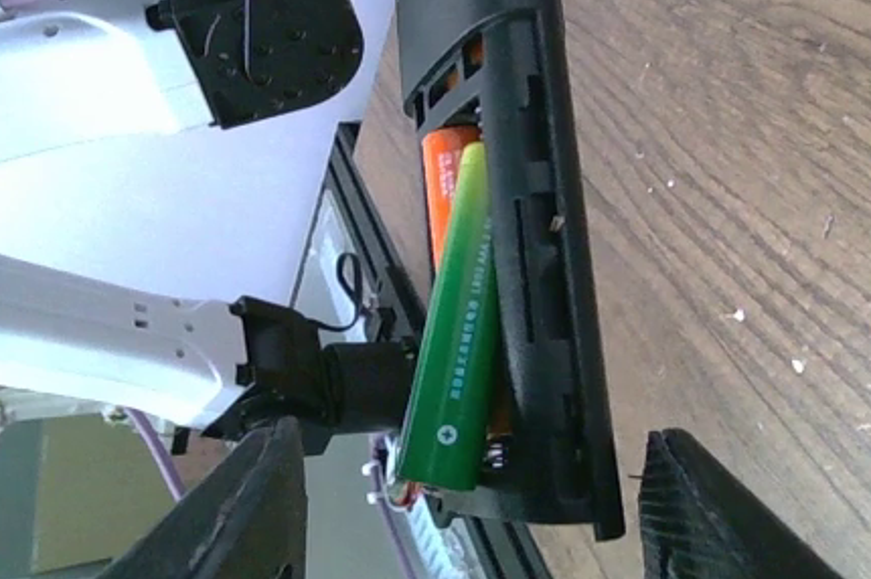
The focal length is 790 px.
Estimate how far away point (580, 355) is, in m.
0.089
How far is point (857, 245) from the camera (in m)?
0.269
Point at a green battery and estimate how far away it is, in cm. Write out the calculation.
Position in the image: (444, 432)
Endpoints: (436, 487), (488, 175)
Apparent size = √((488 - 436)² + (487 - 175)²) = 316 px
Physical size ≈ 3.8 cm
Depth = focal length · physical size / apparent size = 790 · 3.8 / 316 = 9.5 cm
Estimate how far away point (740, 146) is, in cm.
31.9
